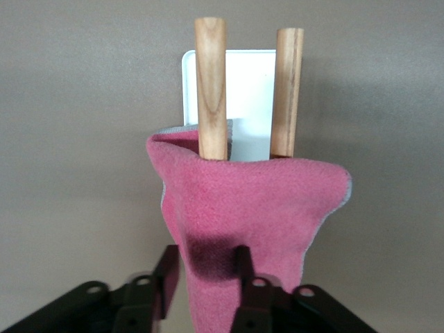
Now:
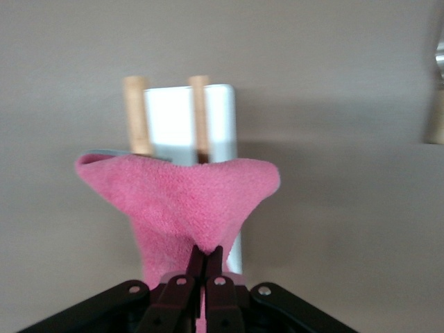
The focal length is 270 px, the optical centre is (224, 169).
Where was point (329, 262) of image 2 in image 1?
[386, 268]
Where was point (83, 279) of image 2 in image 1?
[105, 269]
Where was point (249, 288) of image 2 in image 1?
[288, 290]
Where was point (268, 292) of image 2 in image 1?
on the gripper
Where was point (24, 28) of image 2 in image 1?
out of view
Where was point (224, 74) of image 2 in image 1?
hidden
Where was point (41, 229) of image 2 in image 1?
[60, 212]
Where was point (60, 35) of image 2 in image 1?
out of view
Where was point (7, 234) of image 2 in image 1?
[22, 214]
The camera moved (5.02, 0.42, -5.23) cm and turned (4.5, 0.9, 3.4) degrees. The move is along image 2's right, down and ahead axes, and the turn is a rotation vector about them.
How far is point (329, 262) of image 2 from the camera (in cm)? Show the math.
Same point in image 1: (386, 268)
Lens distortion: small
Without the rotation = (386, 268) rotated by (-4.5, -0.9, -3.4) degrees = (392, 282)
Parallax in x = 392 - 329 = 63 px
Pixels from centre = 392 - 224 = 168 px
Depth = (focal length * move right - pixels from centre * move ahead) / parallax = (270 * 5.02 - 168 * (-5.23)) / 63 = (1355.4 - (-878.64)) / 63 = 2234.04 / 63 = 35.5 cm
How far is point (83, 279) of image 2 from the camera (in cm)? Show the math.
Same point in image 1: (105, 269)
Lens distortion: small
Without the rotation = (105, 269) rotated by (-4.5, -0.9, -3.4) degrees = (103, 302)
Parallax in y = 302 - 279 = 23 px
Pixels from centre = 302 - 169 = 133 px
Depth = (focal length * move down - pixels from centre * move ahead) / parallax = (270 * 0.42 - 133 * (-5.23)) / 23 = (113.4 - (-695.59)) / 23 = 808.99 / 23 = 35.2 cm
